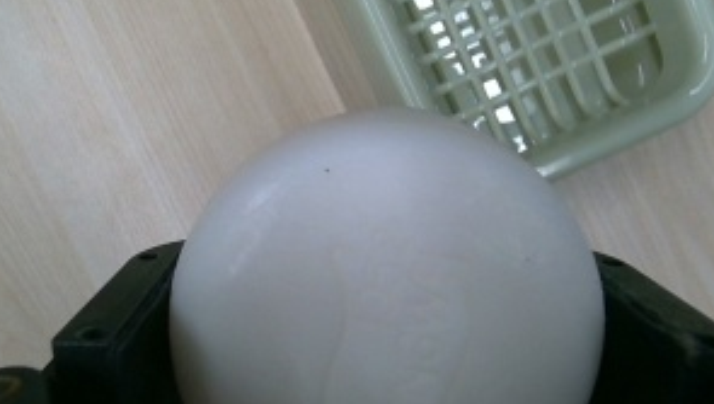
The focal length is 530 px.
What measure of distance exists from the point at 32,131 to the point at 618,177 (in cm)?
19.5

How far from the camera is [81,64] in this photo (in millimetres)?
170

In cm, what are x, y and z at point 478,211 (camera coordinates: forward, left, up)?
(6.9, -1.5, -0.1)

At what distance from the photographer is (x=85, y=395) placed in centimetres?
6.3

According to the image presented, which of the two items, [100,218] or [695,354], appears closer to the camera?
[695,354]

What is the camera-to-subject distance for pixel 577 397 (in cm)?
7.5

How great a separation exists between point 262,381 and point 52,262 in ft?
0.452

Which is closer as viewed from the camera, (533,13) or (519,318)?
(519,318)

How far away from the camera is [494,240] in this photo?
0.069 m

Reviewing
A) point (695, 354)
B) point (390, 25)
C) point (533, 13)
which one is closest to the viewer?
point (695, 354)

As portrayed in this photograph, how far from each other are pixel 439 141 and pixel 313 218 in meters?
0.020

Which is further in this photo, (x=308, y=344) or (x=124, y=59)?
(x=124, y=59)

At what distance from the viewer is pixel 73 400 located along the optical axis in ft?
0.206

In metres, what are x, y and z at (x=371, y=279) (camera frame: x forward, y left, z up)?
(0.067, -0.002, -0.010)

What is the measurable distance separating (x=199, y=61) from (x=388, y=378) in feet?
0.451

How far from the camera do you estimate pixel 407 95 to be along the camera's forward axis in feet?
0.475

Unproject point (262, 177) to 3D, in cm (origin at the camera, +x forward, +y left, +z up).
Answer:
(7.0, 1.3, 0.3)

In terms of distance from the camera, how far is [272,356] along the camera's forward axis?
68 millimetres

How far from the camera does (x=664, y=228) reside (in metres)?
0.181

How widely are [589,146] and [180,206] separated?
0.411 ft

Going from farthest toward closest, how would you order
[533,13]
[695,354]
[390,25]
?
[533,13] > [390,25] > [695,354]

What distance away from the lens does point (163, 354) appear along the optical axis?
76 mm
